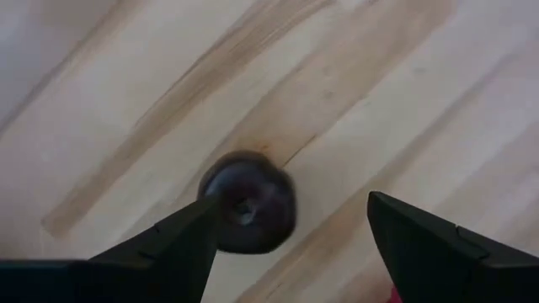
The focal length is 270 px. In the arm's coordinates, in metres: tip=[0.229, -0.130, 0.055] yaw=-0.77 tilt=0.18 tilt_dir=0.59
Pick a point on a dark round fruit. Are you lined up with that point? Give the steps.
Dark round fruit: pixel (251, 186)
Where the gripper would land: (288, 178)
Gap right in the image: about -0.019 m
Gap up in the image: about 0.000 m
Image right, in the arm's axes = (cos(yaw), sin(yaw)) = (cos(-0.77), sin(-0.77)) = (0.718, -0.696)
Image up, in the arm's axes = (-sin(yaw), cos(yaw)) = (0.696, 0.718)
Move = gap right * image right + gap up * image up = -0.019 * (0.718, -0.696) + 0.000 * (0.696, 0.718) = (-0.014, 0.013) m
New position = tip + move = (0.229, -0.130) + (-0.014, 0.013) = (0.215, -0.117) m
Length of the move = sqrt((-0.014)^2 + 0.013^2) = 0.019 m
Lined up (within 0.02 m)? 0.019 < 0.02, so yes
